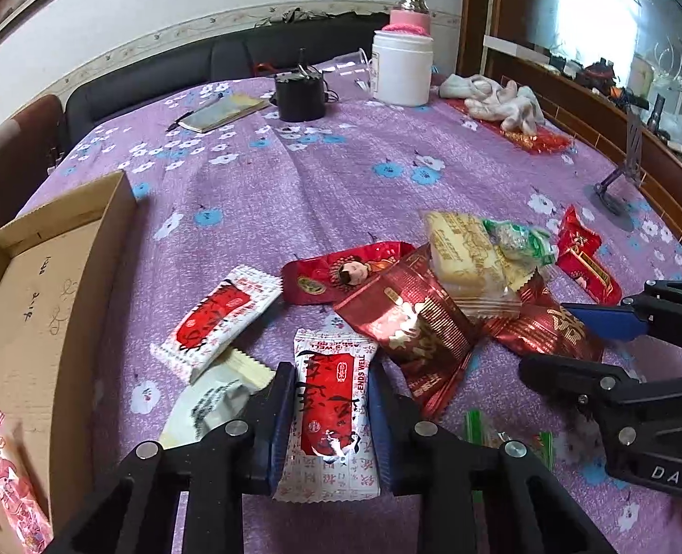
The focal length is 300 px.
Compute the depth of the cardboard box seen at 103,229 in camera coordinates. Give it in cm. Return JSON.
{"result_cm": 15}

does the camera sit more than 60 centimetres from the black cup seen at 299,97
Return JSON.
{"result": false}

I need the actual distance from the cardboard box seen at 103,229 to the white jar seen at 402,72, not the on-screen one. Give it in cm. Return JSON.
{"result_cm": 38}

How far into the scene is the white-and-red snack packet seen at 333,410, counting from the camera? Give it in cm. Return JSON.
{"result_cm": 11}

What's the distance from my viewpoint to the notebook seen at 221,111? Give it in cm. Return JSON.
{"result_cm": 34}

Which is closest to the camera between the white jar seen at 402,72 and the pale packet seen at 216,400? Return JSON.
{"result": "pale packet"}

